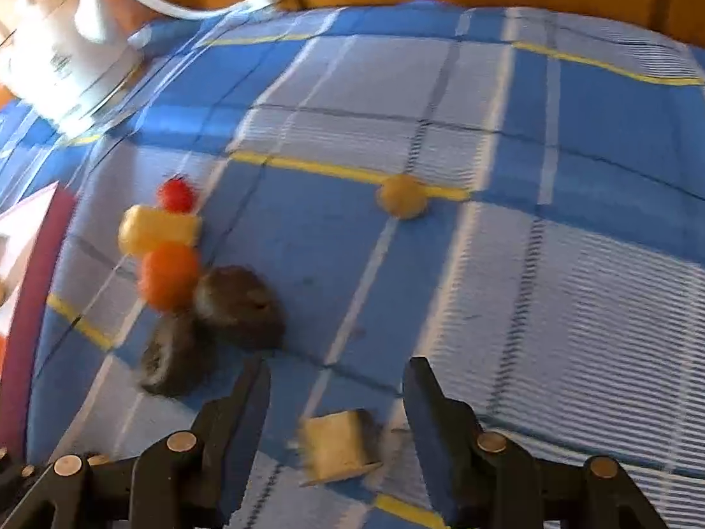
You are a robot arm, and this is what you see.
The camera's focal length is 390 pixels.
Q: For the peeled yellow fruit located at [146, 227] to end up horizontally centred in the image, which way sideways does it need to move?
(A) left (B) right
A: B
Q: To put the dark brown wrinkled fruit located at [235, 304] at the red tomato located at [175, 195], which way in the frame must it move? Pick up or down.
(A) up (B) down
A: A
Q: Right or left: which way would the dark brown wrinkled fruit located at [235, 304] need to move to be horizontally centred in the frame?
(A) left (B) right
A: B
